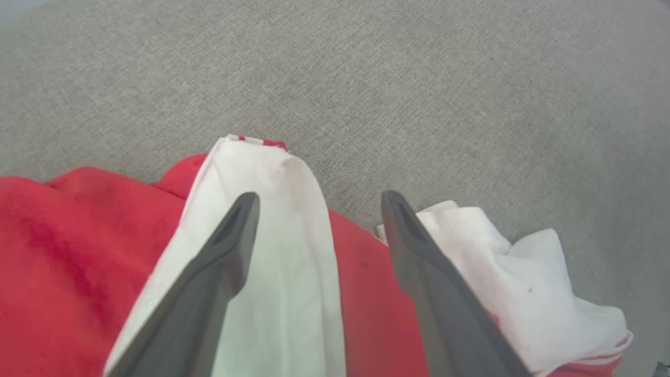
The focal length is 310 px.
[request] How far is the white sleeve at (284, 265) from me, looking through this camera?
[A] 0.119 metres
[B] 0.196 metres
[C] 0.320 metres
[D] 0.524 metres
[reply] [A] 0.119 metres
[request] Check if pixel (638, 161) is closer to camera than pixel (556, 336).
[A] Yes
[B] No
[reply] [B] No
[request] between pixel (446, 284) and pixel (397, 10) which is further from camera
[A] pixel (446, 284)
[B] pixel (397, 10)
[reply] [B] pixel (397, 10)
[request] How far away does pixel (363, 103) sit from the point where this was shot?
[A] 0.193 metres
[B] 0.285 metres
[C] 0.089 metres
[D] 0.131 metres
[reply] [A] 0.193 metres
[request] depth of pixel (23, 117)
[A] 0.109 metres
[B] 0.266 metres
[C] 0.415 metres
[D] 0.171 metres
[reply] [D] 0.171 metres
